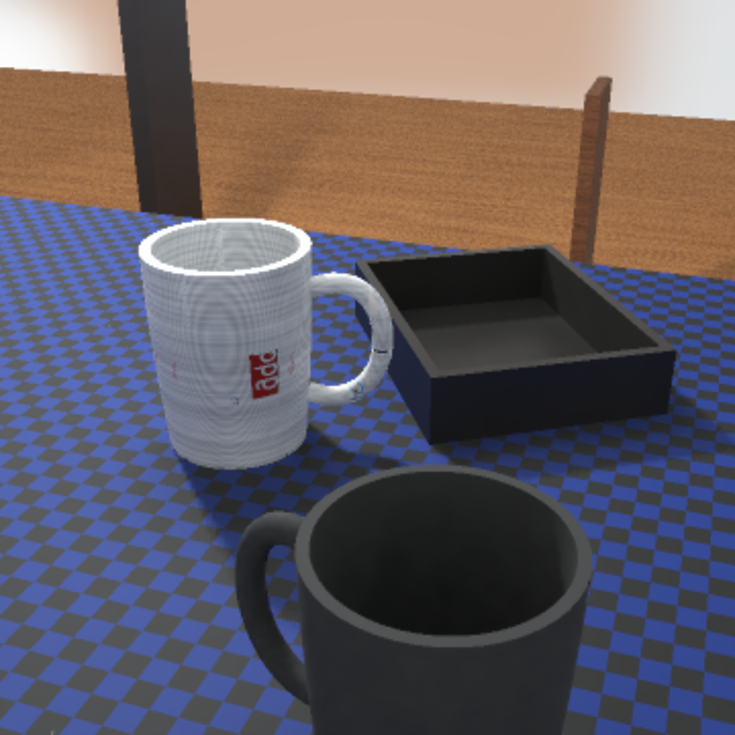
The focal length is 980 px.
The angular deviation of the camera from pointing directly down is 63 deg.
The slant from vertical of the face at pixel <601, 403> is 0 deg.
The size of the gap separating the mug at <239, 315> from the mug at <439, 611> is 14.8 centimeters.
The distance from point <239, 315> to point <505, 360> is 19.8 centimeters.
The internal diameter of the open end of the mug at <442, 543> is 7.0 centimeters.
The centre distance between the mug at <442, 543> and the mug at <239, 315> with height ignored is 24.6 centimeters.
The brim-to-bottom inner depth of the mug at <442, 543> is 9.9 centimeters.
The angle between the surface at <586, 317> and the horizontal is 90 deg.
